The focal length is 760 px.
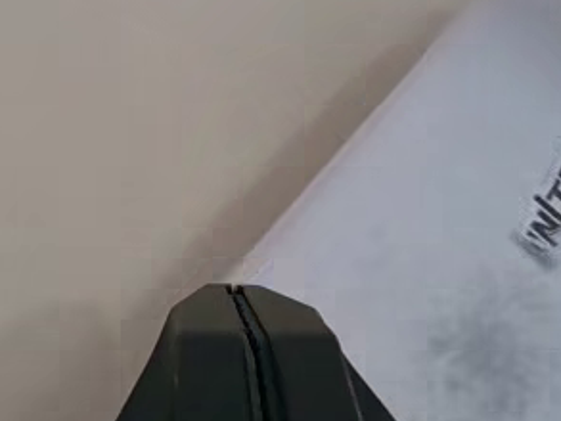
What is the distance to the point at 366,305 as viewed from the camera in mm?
126

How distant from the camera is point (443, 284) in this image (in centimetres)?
13.5

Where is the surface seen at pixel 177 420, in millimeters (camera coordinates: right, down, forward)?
(-9, 18, 62)

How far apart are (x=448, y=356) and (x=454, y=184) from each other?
42 mm

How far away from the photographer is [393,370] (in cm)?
11.9

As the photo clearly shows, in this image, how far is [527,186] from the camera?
0.534 ft

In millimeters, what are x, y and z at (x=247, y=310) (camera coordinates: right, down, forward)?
(-4, 11, 81)

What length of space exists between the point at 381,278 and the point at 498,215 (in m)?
0.035

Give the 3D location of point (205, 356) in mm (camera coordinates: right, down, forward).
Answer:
(-7, 14, 69)

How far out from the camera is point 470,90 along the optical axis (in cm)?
18.0

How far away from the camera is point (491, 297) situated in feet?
0.450

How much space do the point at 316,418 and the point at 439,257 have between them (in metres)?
0.079

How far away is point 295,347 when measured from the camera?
0.072 meters

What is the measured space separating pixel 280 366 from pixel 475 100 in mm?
124

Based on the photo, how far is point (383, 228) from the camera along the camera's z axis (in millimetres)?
140

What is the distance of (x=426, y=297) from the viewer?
13.2 centimetres
